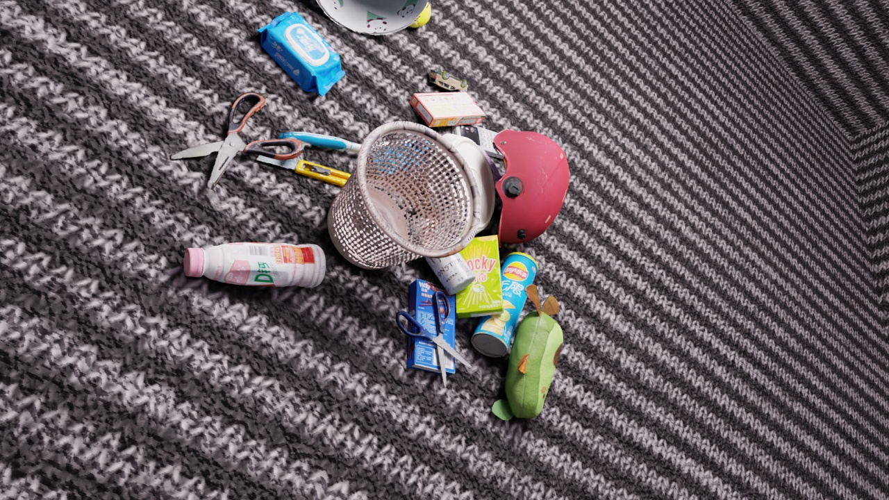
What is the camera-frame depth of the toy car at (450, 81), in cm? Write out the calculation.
Opposite edges: (428, 71), (466, 90)
Physical span across the line of sight ~ 9.2 cm
Apparent span = sqrt((466 - 428)**2 + (90 - 71)**2) = 42 px
Focal length ~ 640 px
Depth = focal length * physical span / apparent span = 640 * 9.2 / 42 = 140.2 cm
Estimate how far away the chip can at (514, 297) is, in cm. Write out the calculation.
Opposite edges: (523, 252), (486, 356)
Physical span across the line of sight ~ 21.0 cm
Apparent span = sqrt((523 - 486)**2 + (356 - 252)**2) = 110 px
Depth = focal length * physical span / apparent span = 640 * 21.0 / 110 = 122.2 cm
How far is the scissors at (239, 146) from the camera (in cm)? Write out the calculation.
Opposite edges: (175, 160), (252, 91)
Physical span across the line of sight ~ 16.5 cm
Apparent span = sqrt((252 - 175)**2 + (160 - 91)**2) = 103 px
Depth = focal length * physical span / apparent span = 640 * 16.5 / 103 = 102.5 cm
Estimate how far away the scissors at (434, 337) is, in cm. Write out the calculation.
Opposite edges: (417, 279), (445, 386)
Physical span across the line of sight ~ 18.8 cm
Apparent span = sqrt((445 - 417)**2 + (386 - 279)**2) = 111 px
Depth = focal length * physical span / apparent span = 640 * 18.8 / 111 = 108.4 cm
